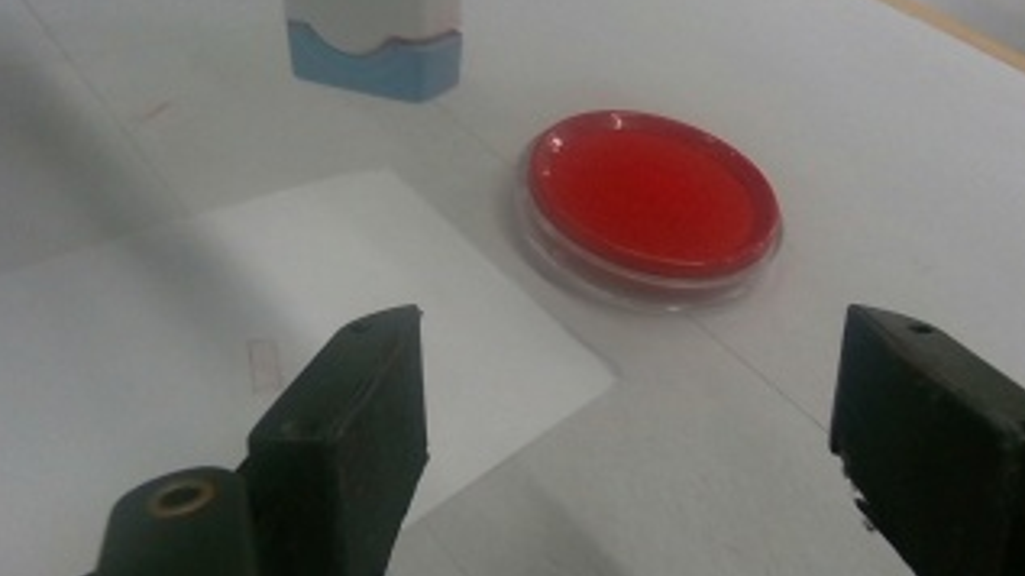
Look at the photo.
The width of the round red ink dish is 7.1 centimeters.
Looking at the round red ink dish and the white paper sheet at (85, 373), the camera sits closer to the white paper sheet.
